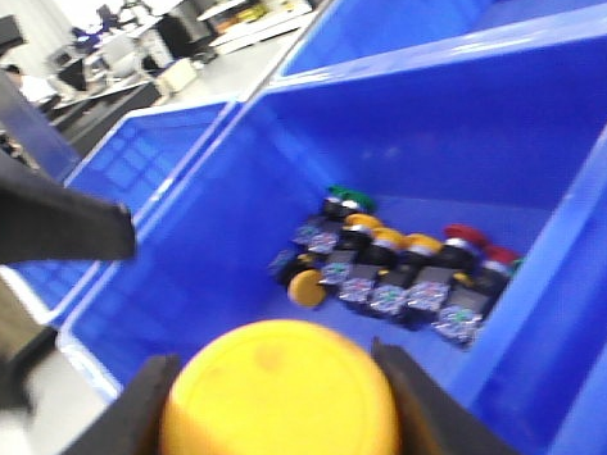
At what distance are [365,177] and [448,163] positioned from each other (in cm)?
13.0

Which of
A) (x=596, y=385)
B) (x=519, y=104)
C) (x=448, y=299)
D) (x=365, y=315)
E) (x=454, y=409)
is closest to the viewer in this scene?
(x=454, y=409)

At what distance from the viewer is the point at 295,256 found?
2.135ft

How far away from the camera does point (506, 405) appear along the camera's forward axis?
25.3 cm

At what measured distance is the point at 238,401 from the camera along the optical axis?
94 millimetres

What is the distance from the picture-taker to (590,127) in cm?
41.4

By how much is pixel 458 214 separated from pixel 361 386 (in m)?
0.503

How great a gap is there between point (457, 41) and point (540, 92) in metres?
0.073

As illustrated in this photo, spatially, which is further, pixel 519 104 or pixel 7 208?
pixel 519 104

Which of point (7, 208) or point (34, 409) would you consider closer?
point (34, 409)

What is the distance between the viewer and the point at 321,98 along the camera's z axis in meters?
0.587

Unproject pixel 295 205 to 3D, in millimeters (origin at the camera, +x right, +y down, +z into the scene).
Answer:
(-8, -24, 686)

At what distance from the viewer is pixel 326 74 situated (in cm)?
57.0

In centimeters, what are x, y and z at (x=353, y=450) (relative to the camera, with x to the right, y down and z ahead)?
(0.7, 3.2, 9.1)

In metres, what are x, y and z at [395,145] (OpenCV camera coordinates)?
(0.083, -0.074, 0.575)

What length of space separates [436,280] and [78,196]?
341 mm

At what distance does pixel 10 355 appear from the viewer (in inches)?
8.08

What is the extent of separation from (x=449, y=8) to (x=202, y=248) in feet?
1.404

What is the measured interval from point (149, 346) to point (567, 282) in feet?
1.444

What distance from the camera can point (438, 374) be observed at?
48.3 cm

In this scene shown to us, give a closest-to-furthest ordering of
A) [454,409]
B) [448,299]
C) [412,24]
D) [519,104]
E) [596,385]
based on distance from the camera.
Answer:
1. [454,409]
2. [596,385]
3. [519,104]
4. [448,299]
5. [412,24]

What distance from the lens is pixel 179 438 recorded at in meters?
0.091

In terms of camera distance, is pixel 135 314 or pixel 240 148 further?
pixel 240 148
